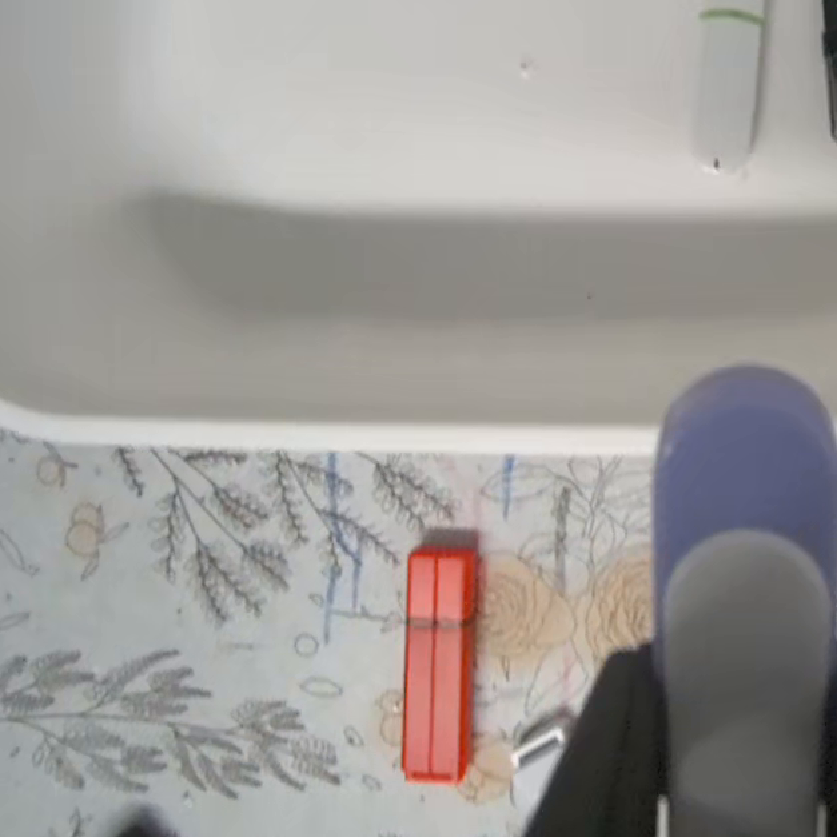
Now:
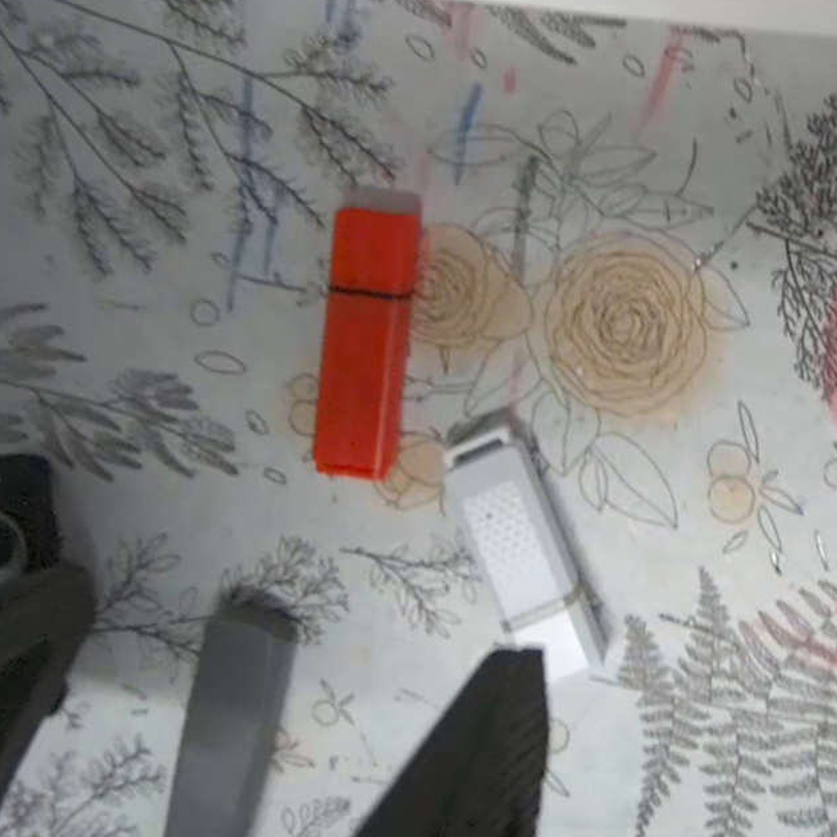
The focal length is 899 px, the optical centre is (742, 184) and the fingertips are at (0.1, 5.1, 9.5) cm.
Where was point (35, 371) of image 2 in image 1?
[171, 708]
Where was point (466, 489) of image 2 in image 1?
[530, 785]
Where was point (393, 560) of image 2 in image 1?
out of view
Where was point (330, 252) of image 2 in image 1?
[405, 586]
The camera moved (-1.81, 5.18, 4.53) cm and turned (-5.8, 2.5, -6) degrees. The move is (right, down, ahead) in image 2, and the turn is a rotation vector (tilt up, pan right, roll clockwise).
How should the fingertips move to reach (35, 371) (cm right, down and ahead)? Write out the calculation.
Match in image 1: (171, 708)
Lens distortion: small, but non-square pixels can throw off triangulation
Depth by eye: about 20.5 cm
Right of the camera: about -16.2 cm
Down from the camera: about 4.0 cm
Offset = (right, down, depth) - fingertips = (-16.2, 4.0, 20.5) - (0.1, 5.1, 9.5) = (-16.3, -1.1, 11.0) cm
Between the fingers? no
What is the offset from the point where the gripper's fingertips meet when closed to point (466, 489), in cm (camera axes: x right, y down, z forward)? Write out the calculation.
Match in image 1: (530, 785)
Lens distortion: small, but non-square pixels can throw off triangulation
Depth by eye: about 19.7 cm
Right of the camera: about -6.1 cm
Down from the camera: about 6.2 cm
Offset = (right, down, depth) - fingertips = (-6.1, 6.2, 19.7) - (0.1, 5.1, 9.5) = (-6.2, 1.1, 10.2) cm
Between the fingers? no
